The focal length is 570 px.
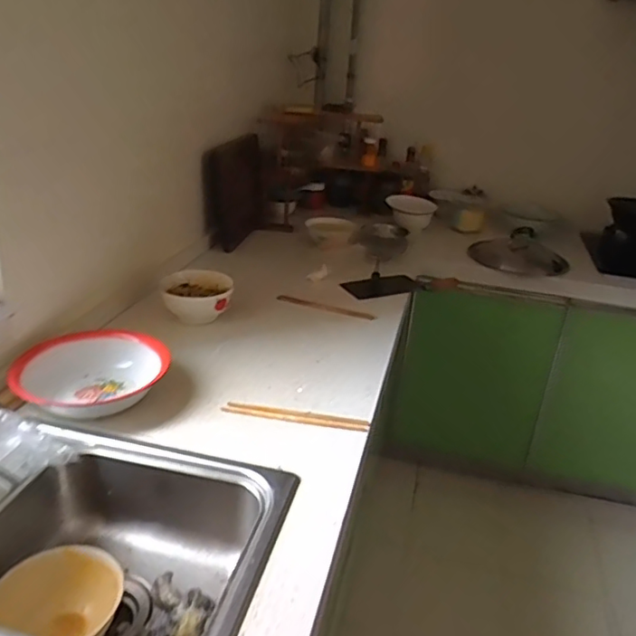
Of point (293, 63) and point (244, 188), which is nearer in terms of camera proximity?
point (244, 188)

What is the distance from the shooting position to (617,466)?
1965 mm

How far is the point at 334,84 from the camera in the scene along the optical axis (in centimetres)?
181.8

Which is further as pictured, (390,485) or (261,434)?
(390,485)

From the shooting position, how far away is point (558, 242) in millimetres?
1612

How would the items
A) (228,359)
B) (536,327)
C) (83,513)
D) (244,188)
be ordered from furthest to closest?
(536,327) → (244,188) → (228,359) → (83,513)

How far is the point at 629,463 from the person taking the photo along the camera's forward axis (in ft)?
6.372

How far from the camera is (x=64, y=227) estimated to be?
1.621 m

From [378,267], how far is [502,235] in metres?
0.455

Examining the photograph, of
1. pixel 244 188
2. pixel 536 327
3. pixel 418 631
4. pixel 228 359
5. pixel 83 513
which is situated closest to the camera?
pixel 83 513

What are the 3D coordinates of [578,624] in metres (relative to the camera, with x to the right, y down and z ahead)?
(0.669, 0.787, 1.433)

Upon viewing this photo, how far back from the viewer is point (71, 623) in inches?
29.71

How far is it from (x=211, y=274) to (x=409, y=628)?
0.972m

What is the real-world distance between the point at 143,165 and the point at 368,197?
747 millimetres

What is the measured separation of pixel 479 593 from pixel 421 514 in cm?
27.7

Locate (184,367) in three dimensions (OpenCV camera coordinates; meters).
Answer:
(-0.240, 0.089, 1.040)

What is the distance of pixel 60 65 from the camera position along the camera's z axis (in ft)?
5.232

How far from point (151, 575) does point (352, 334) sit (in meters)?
0.571

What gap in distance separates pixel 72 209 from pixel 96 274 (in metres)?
0.191

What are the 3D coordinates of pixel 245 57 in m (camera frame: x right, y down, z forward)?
(-0.222, -0.807, 1.776)

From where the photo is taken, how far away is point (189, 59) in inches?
68.43

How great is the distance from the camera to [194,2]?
5.500 feet
